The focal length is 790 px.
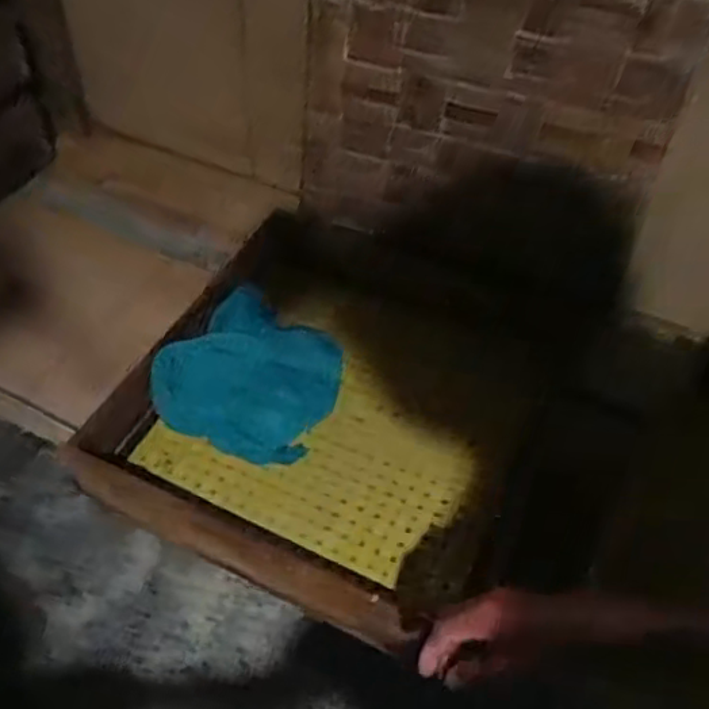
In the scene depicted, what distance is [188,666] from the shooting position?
1500 millimetres

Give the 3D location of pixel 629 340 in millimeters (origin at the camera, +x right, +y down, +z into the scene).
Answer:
(392, -19, 1149)

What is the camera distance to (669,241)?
1036 millimetres

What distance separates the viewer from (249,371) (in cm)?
100.5

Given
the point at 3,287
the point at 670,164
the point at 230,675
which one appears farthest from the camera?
the point at 230,675

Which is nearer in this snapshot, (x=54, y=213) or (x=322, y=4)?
(x=322, y=4)

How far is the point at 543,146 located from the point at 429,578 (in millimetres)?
549

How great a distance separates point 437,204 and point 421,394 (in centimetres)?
26.0

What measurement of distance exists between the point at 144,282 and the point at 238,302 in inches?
13.06

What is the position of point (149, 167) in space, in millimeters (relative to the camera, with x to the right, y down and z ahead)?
(-364, -331, 1397)

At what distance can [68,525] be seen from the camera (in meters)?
1.649

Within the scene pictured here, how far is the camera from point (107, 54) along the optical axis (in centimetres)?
135.6

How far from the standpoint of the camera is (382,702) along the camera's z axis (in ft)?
4.785

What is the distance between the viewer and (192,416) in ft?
3.211

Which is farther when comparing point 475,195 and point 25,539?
point 25,539

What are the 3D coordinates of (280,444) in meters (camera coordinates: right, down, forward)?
(-0.094, 0.115, 0.990)

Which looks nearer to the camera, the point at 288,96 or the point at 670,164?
the point at 670,164

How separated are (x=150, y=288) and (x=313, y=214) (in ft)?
1.090

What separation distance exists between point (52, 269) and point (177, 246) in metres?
0.204

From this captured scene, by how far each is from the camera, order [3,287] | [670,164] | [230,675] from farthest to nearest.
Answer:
[230,675] > [3,287] > [670,164]

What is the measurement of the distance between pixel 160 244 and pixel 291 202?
259mm

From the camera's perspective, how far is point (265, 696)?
4.823 feet

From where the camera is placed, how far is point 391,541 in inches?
35.74
